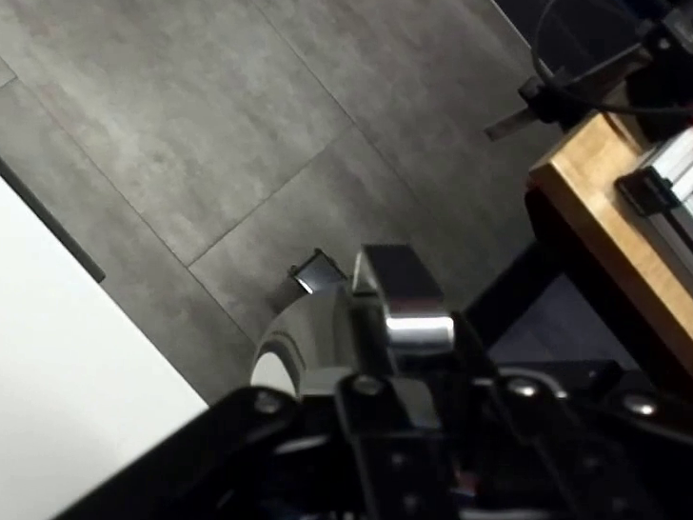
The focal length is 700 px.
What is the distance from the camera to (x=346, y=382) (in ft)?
0.428

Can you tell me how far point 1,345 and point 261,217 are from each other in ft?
3.214

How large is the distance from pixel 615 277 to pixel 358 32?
3.424ft

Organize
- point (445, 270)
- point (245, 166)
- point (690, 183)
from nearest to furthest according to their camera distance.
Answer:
point (690, 183) → point (245, 166) → point (445, 270)

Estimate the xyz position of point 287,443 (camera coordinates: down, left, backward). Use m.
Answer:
(0.031, 0.010, -0.116)

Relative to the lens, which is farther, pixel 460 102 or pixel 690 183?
pixel 460 102

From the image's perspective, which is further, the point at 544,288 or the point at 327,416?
the point at 544,288

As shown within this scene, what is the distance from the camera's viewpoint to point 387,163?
145.0cm

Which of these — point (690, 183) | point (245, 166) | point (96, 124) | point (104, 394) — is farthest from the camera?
point (245, 166)

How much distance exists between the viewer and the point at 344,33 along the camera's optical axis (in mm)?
1464

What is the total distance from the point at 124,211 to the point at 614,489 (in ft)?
4.066

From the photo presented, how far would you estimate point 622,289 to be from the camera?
0.578m

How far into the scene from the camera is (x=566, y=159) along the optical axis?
21.51 inches

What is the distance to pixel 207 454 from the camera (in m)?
0.104

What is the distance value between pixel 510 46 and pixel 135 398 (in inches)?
55.94

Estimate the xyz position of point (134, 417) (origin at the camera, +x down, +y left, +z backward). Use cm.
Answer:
(9.0, 12.0, -38.5)

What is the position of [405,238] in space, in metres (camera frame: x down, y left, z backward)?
(-0.043, -0.115, -1.437)

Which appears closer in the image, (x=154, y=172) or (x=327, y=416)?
(x=327, y=416)

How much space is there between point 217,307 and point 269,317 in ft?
0.335

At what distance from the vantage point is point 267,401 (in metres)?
0.118

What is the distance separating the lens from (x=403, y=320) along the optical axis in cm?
14.8

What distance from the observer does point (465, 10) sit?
5.181 ft

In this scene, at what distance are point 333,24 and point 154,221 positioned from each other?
56.2cm
